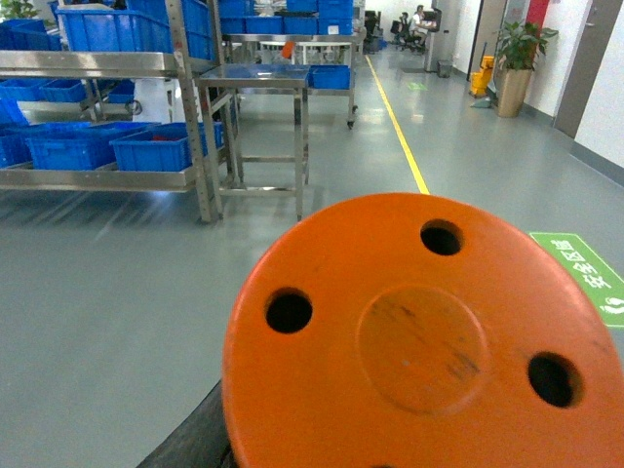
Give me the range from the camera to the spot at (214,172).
219.8cm
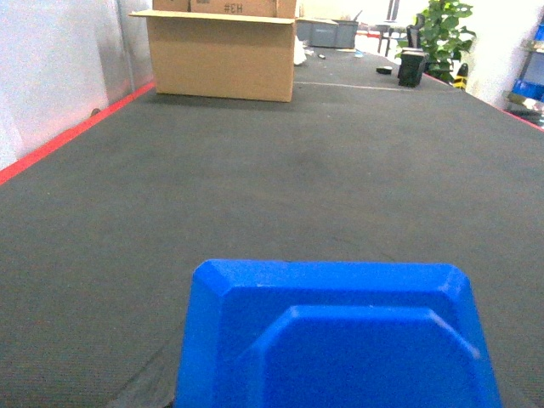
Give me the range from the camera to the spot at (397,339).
6.0cm
